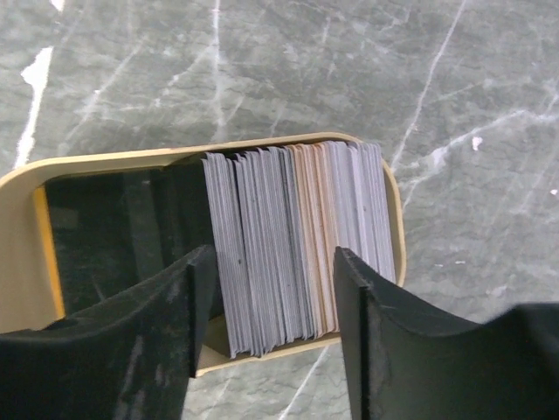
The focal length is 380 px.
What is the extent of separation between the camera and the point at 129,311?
86mm

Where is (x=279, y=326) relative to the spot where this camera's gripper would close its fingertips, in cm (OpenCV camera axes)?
(0.2, 3.2, 1.2)

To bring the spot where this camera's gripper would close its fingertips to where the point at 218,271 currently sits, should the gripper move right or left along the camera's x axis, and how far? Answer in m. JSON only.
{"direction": "left", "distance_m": 0.022}

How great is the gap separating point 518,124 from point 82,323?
0.29 m

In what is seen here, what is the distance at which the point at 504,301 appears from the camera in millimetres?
263

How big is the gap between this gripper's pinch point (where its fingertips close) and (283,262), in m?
0.01

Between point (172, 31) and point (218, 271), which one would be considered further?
point (172, 31)

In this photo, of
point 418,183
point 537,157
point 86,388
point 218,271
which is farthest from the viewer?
point 537,157

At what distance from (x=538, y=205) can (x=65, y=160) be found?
0.30m

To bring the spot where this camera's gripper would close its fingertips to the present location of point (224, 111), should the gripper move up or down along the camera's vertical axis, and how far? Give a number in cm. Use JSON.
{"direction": "up", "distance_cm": 7.3}

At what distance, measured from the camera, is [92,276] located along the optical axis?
0.611 feet

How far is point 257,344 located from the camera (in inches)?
6.28

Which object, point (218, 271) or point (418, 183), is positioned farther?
point (418, 183)

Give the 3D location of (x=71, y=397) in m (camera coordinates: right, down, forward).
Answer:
(-0.034, 0.030, 0.061)

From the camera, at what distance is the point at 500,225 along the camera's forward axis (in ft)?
0.86

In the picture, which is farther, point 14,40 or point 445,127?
point 445,127

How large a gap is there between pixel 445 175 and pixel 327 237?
125mm

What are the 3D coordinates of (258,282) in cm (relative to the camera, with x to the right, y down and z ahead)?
(-0.9, 3.0, 15.8)

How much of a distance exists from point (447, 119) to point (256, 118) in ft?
0.42

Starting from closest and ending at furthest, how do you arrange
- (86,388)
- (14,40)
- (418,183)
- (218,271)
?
(86,388)
(218,271)
(14,40)
(418,183)

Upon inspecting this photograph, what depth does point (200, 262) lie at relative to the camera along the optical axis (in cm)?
14.3

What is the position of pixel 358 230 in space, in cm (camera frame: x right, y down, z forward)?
(3.6, 0.9, 17.2)

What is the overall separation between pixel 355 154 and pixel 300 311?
7.4 cm

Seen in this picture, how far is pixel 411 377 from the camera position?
0.07 m

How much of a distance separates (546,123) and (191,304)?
0.28m

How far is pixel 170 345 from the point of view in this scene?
0.11 m

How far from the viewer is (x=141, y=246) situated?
0.19 meters
